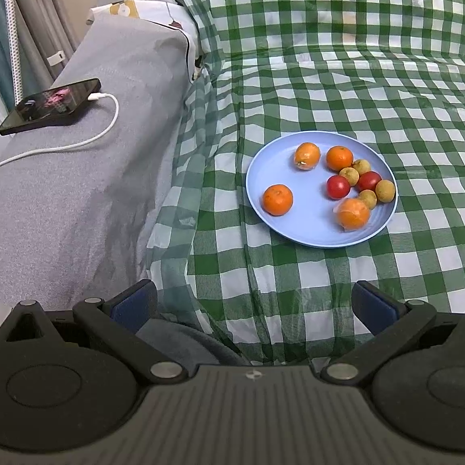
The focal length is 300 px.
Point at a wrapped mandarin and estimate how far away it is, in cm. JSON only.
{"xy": [306, 156], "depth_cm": 39.3}
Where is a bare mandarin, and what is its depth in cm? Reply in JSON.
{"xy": [339, 158], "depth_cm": 39.0}
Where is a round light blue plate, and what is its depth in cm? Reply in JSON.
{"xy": [297, 223], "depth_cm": 35.7}
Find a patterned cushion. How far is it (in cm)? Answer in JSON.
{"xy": [152, 11], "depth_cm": 50.7}
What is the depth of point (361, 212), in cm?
32.8
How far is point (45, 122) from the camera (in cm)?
27.1
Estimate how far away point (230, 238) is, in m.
0.352
